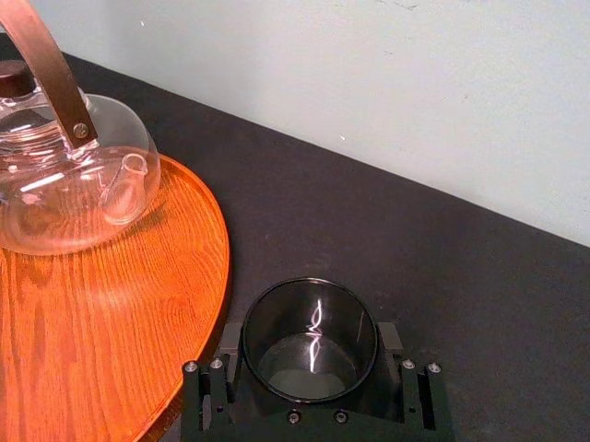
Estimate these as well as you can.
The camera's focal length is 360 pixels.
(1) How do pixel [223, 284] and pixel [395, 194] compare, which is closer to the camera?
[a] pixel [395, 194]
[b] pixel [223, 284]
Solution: [b]
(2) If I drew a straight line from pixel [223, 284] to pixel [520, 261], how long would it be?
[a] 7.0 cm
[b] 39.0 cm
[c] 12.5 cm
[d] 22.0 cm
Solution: [d]
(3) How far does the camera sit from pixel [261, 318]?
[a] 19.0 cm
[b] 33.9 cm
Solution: [a]
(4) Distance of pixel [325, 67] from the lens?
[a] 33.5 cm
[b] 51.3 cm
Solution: [a]
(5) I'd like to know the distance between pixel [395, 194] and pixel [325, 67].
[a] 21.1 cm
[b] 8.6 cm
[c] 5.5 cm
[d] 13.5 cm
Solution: [d]
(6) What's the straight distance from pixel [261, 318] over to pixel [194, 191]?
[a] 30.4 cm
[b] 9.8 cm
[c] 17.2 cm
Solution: [c]
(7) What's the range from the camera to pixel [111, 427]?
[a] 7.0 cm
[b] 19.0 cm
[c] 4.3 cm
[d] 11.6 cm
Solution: [b]
